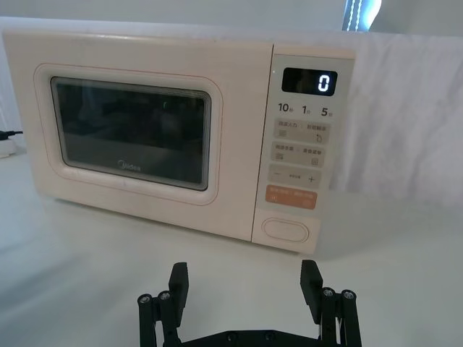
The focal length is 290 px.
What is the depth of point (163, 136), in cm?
35.7
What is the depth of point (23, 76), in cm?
36.9
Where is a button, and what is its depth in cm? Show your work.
Position in the image: (286, 230)
Endpoints: (263, 226), (308, 234)
Size in pixels = sqrt((308 - 263)^2 + (234 - 226)^2) = 46 px
Actual size ≈ 5.5 cm
Distance = focal length * actual size / size in pixels = 290 * 5.5 / 46 = 34.7 cm
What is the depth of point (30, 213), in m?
0.415
